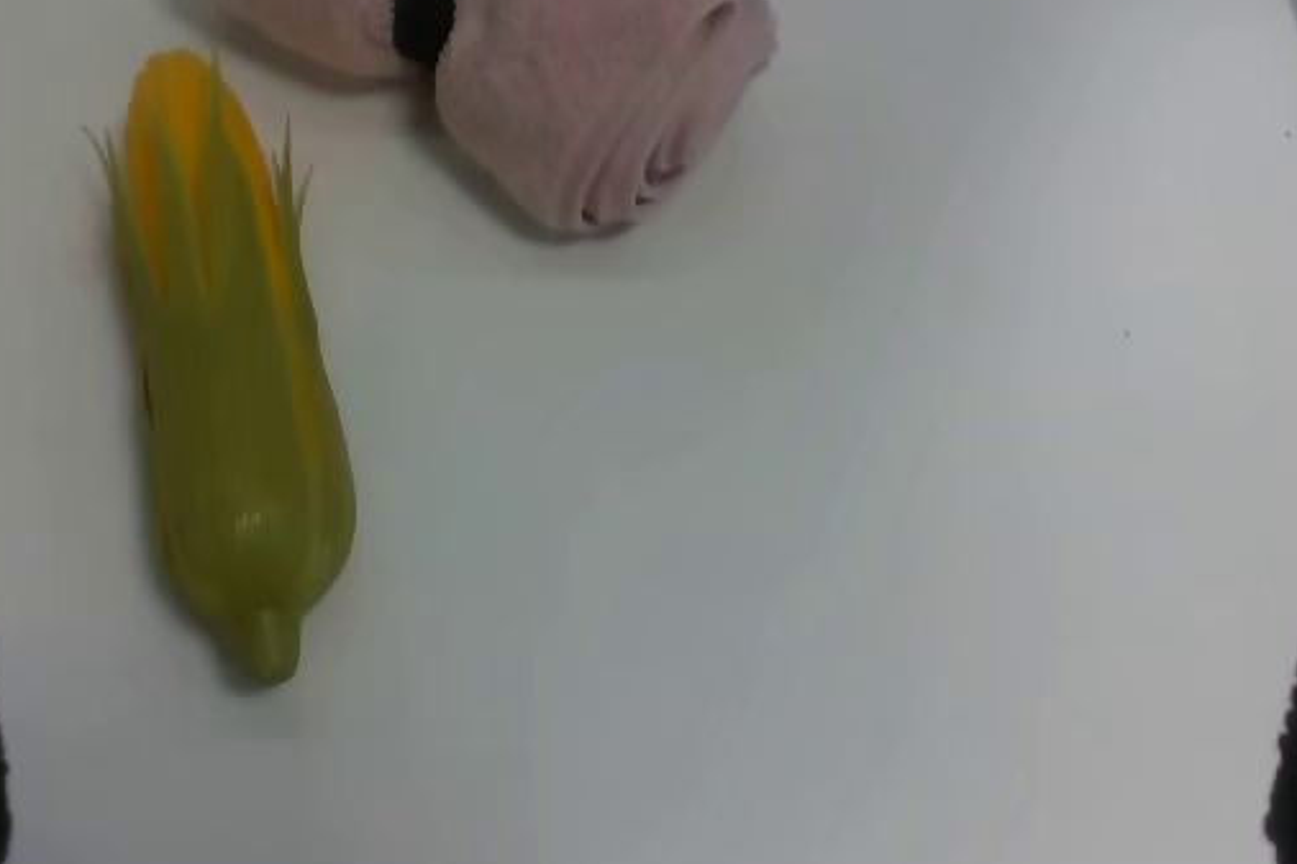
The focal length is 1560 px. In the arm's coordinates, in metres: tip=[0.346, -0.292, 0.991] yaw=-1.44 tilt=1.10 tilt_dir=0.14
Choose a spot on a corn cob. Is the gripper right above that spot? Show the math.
Corn cob: pixel (234, 383)
Going straight down, the gripper lands: below the image
Error right in the image ≈ -0.093 m
Error up in the image ≈ 0.190 m
Image right, in the arm's axes = (cos(yaw), sin(yaw)) = (cos(-1.44), sin(-1.44)) = (0.130, -0.991)
Image up, in the arm's axes = (-sin(yaw), cos(yaw)) = (0.991, 0.130)
Move = error right · image right + error up · image up = -0.093 · (0.130, -0.991) + 0.190 · (0.991, 0.130) = (0.176, 0.117) m
Goal = tip + move = (0.346, -0.292) + (0.176, 0.117) = (0.522, -0.175) m
Length of the move = √(0.176² + 0.117²) = 0.211 m
Lined up (within 0.02 m)? 0.211 ≥ 0.02, so no
